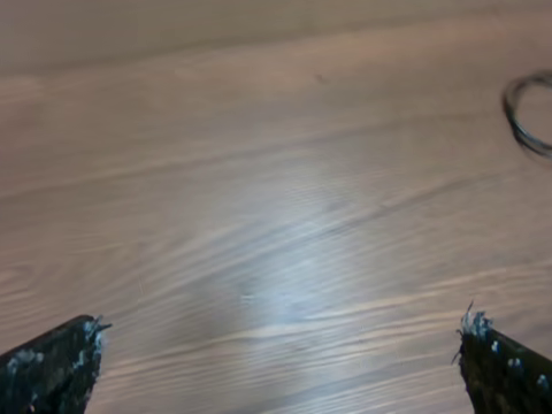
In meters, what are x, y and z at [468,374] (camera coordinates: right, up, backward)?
(0.048, -0.042, -0.091)

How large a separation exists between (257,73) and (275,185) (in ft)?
0.54

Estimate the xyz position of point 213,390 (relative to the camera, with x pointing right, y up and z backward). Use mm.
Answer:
(-65, -191, -389)

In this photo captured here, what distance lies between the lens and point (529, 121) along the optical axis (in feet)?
1.68

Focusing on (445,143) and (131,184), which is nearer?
(131,184)

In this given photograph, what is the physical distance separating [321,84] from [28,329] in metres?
0.45

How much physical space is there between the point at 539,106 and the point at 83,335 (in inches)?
24.82

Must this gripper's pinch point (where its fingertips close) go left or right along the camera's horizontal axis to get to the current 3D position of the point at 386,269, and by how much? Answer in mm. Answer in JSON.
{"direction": "right", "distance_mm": 129}

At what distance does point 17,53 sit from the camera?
49.5 cm

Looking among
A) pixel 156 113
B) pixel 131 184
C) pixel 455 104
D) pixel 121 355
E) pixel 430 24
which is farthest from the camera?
pixel 430 24

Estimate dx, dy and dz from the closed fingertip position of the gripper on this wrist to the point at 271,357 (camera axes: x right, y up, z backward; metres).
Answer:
(-0.006, -0.128, -0.306)

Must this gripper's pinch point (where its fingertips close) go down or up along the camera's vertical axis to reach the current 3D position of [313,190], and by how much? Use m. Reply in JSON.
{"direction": "up", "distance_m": 0.054}

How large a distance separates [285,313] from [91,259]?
0.23 m

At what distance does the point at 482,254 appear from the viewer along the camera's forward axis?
45.0 centimetres

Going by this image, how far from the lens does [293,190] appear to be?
1.511 ft

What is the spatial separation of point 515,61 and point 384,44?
0.659ft

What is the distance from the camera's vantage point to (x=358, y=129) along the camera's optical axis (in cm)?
49.2

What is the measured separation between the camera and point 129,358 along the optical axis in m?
0.39

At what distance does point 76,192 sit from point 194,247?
0.16 meters

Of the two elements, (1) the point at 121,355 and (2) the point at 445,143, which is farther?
(2) the point at 445,143

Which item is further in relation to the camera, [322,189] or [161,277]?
[322,189]

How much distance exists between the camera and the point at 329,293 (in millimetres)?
425

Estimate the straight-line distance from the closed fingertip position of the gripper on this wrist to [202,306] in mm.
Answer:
337

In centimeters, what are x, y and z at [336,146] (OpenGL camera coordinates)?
(7.8, 7.8, -48.2)

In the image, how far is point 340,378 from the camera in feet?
1.31

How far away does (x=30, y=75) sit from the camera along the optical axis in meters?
0.49

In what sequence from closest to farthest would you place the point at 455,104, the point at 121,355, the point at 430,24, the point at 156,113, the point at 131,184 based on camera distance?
1. the point at 121,355
2. the point at 131,184
3. the point at 156,113
4. the point at 455,104
5. the point at 430,24
